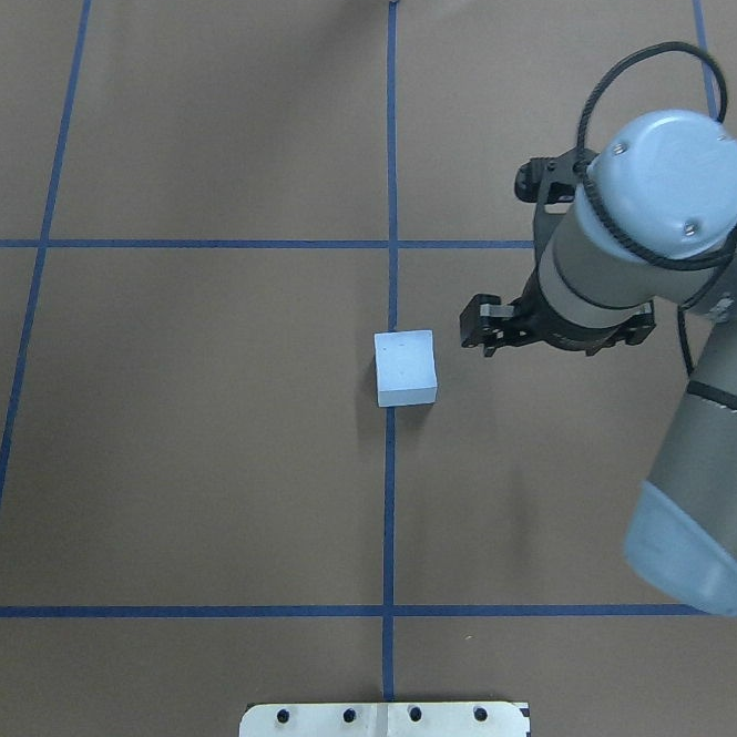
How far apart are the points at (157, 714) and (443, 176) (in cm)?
64.7
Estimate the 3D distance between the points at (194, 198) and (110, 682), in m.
0.527
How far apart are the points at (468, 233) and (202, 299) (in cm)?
31.4
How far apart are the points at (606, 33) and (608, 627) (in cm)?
73.5
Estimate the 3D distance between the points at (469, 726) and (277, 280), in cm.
50.0
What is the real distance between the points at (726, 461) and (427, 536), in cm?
43.1
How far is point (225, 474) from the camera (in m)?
0.806
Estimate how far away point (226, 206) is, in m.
0.918
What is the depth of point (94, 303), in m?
0.867
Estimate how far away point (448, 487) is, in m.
0.802
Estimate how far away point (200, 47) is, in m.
0.995
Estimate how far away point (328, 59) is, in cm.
99.2
